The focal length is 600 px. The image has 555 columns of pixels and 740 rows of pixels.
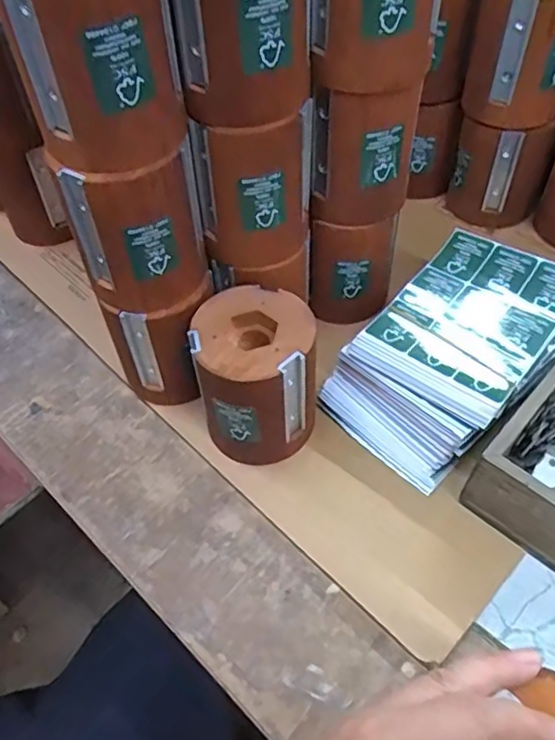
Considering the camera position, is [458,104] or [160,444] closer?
[160,444]

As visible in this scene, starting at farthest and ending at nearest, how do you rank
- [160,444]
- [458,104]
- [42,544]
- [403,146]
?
1. [42,544]
2. [458,104]
3. [160,444]
4. [403,146]

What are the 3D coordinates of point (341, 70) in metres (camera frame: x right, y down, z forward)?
(0.037, -0.174, 0.348)

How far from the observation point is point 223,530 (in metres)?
0.408

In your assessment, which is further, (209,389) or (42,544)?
(42,544)

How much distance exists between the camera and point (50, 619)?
3.372 feet

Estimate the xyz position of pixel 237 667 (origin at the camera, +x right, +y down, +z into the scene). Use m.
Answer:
(-0.024, 0.174, 0.357)

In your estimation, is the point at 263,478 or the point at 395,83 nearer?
the point at 395,83

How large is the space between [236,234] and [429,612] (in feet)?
0.841

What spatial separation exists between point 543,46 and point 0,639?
109.8cm

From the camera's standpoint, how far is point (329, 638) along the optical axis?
0.367 m

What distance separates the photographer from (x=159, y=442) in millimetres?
448

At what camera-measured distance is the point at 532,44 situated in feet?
1.469

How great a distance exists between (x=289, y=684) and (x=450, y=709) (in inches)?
5.35

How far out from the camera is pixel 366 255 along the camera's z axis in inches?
17.71

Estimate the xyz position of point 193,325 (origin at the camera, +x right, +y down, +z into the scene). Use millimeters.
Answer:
(-53, -28, 376)

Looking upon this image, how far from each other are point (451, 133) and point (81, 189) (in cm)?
37.4

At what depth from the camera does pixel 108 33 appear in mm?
260

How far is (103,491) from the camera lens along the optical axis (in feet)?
1.400

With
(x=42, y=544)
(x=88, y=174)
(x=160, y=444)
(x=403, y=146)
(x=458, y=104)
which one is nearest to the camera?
(x=88, y=174)

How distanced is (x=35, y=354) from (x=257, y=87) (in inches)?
11.94

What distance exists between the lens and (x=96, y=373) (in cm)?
49.2

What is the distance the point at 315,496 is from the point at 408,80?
27.0cm
